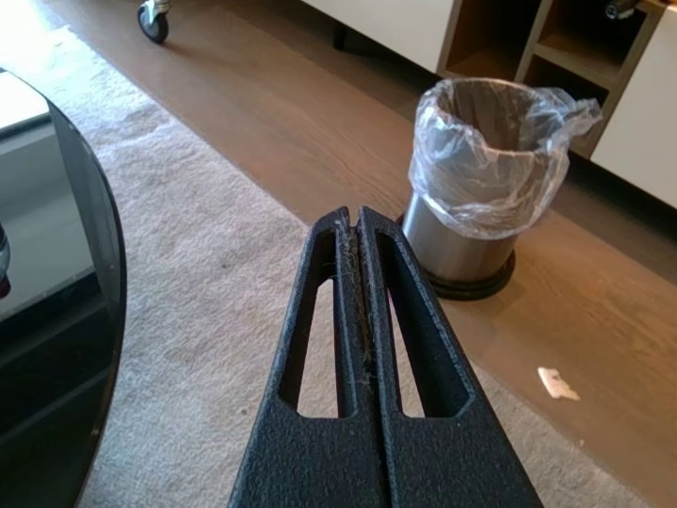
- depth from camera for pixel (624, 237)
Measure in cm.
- 124.2cm
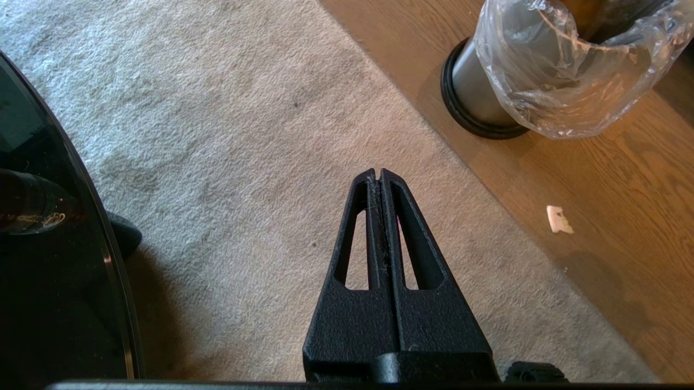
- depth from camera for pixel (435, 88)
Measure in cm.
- 74.8cm
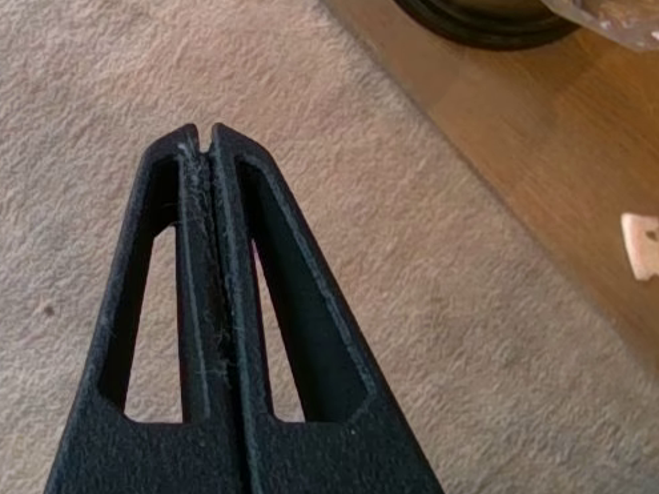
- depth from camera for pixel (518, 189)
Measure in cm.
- 76.8cm
